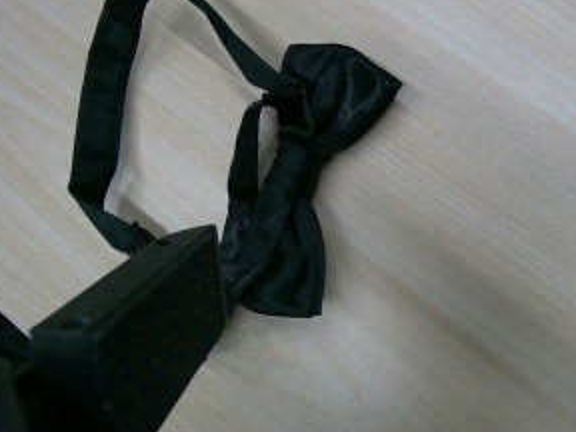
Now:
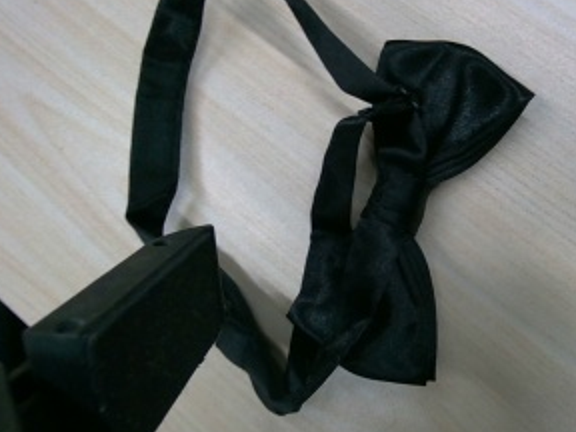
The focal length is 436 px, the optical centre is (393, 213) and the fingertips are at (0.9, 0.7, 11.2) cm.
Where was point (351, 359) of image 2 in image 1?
[253, 301]
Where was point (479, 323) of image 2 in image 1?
[363, 271]
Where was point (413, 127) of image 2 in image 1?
[304, 109]
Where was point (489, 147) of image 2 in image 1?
[368, 126]
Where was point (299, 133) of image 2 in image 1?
[220, 121]
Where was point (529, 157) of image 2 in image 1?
[405, 135]
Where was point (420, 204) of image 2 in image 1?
[313, 173]
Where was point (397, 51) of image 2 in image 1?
[296, 52]
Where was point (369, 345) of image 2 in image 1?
[265, 287]
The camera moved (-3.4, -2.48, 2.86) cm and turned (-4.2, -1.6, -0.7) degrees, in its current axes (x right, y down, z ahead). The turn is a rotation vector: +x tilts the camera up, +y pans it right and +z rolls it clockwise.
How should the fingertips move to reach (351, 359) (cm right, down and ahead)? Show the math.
Same point in image 1: (253, 301)
Lens distortion: small
With the camera's turn undone = (253, 301) rotated by (4.2, 1.6, 0.7) degrees = (267, 266)
Parallax in y = 266 - 359 = -93 px
Pixels from centre = 266 - 213 = 53 px
Depth = (focal length * move down - pixels from centre * move ahead) / parallax = (436 * (-2.48) - 53 * 2.86) / (-93) = (-1081.28 - 151.58) / (-93) = -1232.86 / (-93) = 13.3 cm
Right of the camera = (x - centre x) * depth / focal length = (351 - 393) * 13.3 / 436 = -1.3 cm
Down from the camera = (y - centre y) * depth / focal length = (359 - 213) * 13.3 / 436 = 4.5 cm
From the fingertips = (right, down, depth) - fingertips = (-1.3, 4.5, 13.3) - (0.9, 0.7, 11.2) = (-2.2, 3.8, 2.1) cm
Would the fingertips close on that exact spot? no
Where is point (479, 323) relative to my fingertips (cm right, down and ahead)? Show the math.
Same point in image 1: (363, 271)
Lens distortion: small
With the camera's turn undone = (363, 271) rotated by (4.2, 1.6, 0.7) degrees = (375, 238)
Parallax in x = 375 - 479 = -104 px
Pixels from centre = 375 - 393 = -18 px
Depth = (focal length * move right - pixels from centre * move ahead) / parallax = (436 * (-3.4) - (-18) * 2.86) / (-104) = (-1482.4 - (-51.48)) / (-104) = -1430.92 / (-104) = 13.8 cm
Right of the camera = (x - centre x) * depth / focal length = (479 - 393) * 13.8 / 436 = 2.7 cm
Down from the camera = (y - centre y) * depth / focal length = (323 - 213) * 13.8 / 436 = 3.5 cm
From the fingertips = (right, down, depth) - fingertips = (2.7, 3.5, 13.8) - (0.9, 0.7, 11.2) = (1.8, 2.8, 2.6) cm
Would the fingertips close on that exact spot? no
